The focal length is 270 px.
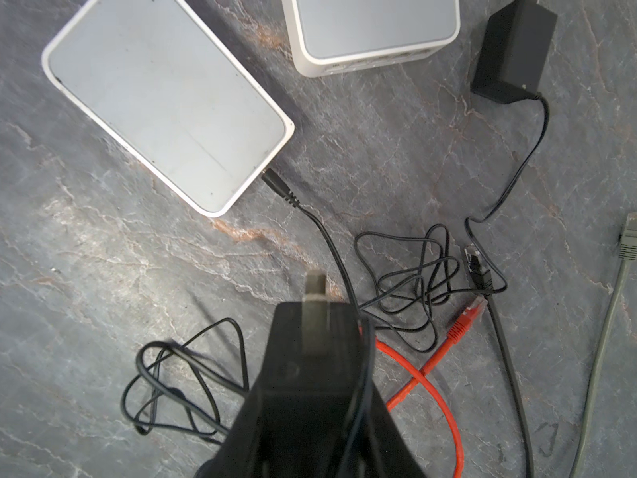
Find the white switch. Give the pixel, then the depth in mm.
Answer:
[169,108], 132 mm

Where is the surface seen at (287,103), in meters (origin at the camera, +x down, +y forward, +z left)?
(-0.081, 0.168, 0.020)

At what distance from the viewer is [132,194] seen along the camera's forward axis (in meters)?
0.155

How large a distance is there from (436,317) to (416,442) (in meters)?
0.117

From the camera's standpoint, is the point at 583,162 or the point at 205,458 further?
the point at 583,162

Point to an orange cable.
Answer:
(436,394)

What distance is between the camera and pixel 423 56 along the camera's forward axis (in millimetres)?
180

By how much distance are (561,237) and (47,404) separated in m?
0.417

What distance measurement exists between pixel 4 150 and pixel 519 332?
0.402m

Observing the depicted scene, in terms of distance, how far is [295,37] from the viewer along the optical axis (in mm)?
147

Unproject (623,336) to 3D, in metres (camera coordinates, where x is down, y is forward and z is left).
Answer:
(0.101, 0.312, -0.339)

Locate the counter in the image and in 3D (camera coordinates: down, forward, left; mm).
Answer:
(48,290), at (28, 153, 158)

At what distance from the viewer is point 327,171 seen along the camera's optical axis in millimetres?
183

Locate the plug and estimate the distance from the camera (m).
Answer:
(276, 188), 0.174 m

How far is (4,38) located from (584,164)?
0.413 m

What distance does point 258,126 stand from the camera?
0.145m

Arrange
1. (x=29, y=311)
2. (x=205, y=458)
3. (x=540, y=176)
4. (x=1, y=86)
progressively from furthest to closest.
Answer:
(x=540, y=176), (x=205, y=458), (x=29, y=311), (x=1, y=86)

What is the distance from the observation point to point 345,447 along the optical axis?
6.5 centimetres

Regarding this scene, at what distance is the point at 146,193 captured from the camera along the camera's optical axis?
0.157m

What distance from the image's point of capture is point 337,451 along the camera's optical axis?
6.5cm

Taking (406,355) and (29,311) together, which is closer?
(29,311)
